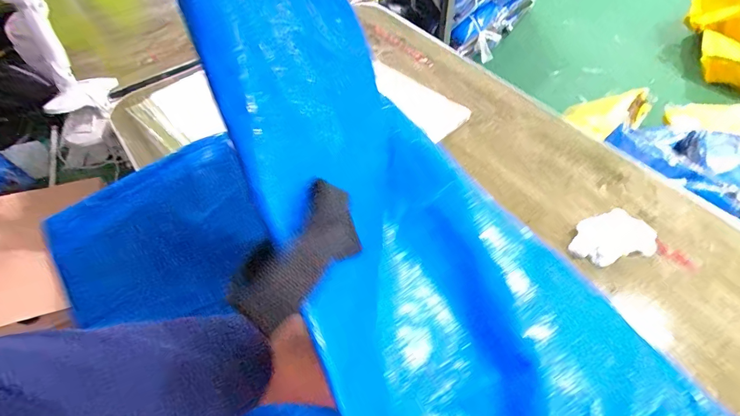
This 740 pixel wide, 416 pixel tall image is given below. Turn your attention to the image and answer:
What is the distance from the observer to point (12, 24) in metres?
1.01

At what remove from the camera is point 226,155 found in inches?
18.84

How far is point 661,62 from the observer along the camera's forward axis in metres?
1.51

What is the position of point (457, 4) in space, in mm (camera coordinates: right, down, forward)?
(285, -661, 1280)

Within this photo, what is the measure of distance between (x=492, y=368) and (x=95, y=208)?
44.9cm

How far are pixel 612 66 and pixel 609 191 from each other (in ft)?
4.07

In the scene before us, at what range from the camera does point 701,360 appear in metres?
0.43

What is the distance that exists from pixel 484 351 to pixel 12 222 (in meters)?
1.09

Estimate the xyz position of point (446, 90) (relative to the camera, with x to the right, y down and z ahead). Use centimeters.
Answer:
(14.0, -21.6, 72.8)

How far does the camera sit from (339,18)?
0.37m

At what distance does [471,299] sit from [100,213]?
0.41 m

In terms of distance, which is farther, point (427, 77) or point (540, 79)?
point (540, 79)

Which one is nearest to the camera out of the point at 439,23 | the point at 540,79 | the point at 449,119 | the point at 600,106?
the point at 449,119

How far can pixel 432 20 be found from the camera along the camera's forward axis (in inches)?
53.49

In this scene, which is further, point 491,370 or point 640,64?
point 640,64

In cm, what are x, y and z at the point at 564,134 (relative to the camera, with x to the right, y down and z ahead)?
(31.5, -12.0, 64.0)

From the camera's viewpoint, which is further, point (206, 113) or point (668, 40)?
point (668, 40)

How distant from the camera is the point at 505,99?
67.7 cm

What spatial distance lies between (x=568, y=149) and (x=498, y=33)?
1.07 meters

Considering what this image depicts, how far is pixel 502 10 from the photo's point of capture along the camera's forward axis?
1.52 meters

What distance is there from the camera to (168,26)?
87.5 centimetres

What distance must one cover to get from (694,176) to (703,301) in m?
0.39

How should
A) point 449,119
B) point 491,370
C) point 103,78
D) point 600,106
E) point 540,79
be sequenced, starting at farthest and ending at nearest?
point 540,79 → point 600,106 → point 103,78 → point 449,119 → point 491,370
